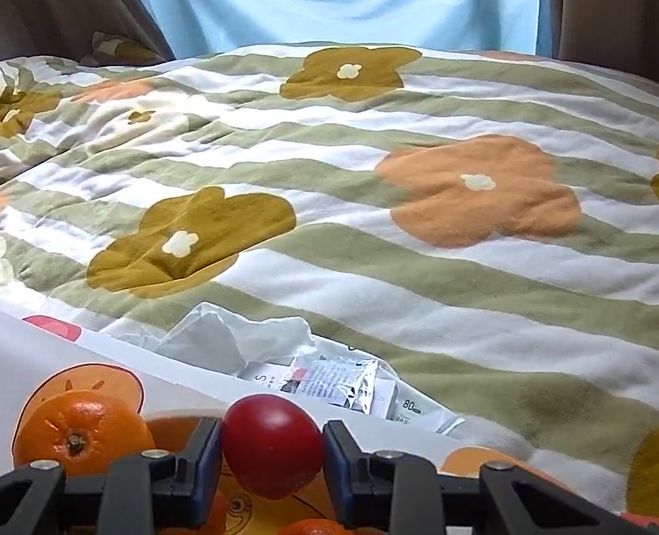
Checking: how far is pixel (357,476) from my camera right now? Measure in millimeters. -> About 101 millimetres.
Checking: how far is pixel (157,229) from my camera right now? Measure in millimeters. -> About 727 millimetres.
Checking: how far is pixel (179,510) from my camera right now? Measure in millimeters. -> About 90 millimetres.
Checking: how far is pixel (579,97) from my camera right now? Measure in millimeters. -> About 822 millimetres.
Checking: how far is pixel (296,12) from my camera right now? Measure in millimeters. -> About 1383 millimetres.
